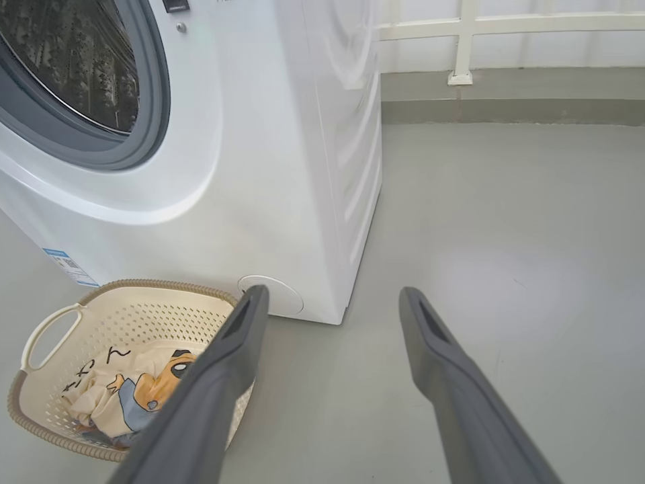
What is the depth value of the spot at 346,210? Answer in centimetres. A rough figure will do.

Around 46 centimetres.

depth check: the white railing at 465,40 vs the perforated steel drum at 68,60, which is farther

Farther: the white railing

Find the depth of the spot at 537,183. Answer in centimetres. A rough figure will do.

It's about 70 centimetres away.

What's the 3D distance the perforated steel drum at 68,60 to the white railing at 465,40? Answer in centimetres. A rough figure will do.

Roughly 88 centimetres.

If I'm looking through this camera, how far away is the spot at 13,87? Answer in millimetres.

410 millimetres from the camera.

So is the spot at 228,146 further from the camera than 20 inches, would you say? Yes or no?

No.

